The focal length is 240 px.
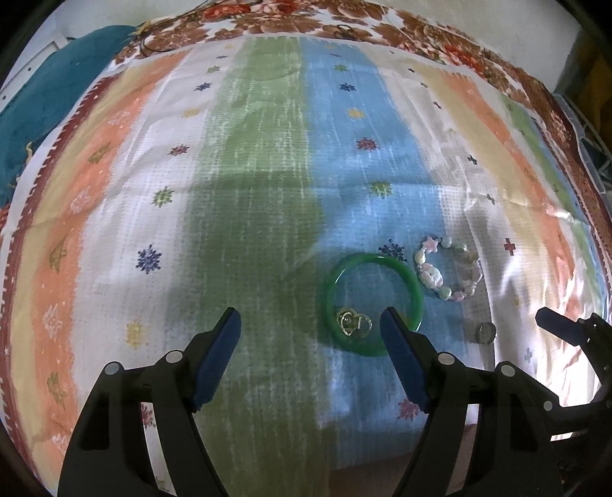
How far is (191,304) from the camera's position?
5.56 inches

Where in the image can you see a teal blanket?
(57, 95)

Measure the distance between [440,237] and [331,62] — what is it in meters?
0.31

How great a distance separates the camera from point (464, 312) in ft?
0.51

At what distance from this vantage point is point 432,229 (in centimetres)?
18.1

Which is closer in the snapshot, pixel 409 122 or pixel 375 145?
pixel 375 145

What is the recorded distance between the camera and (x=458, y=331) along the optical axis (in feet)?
0.49

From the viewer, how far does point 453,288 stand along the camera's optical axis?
0.529ft

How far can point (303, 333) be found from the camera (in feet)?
0.47

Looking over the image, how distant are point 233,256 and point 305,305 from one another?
6.0 centimetres

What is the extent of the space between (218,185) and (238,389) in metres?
0.15

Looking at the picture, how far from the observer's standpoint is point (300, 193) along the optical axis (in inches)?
7.22

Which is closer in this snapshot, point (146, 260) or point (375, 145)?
point (146, 260)

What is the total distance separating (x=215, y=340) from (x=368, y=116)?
0.26 m

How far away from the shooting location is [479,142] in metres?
0.24

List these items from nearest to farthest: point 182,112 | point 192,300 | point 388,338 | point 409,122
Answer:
point 388,338 → point 192,300 → point 182,112 → point 409,122

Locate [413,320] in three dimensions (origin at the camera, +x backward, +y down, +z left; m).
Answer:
(-0.153, 0.049, -0.075)

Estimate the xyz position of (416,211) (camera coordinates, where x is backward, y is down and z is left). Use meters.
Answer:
(-0.185, -0.035, -0.091)
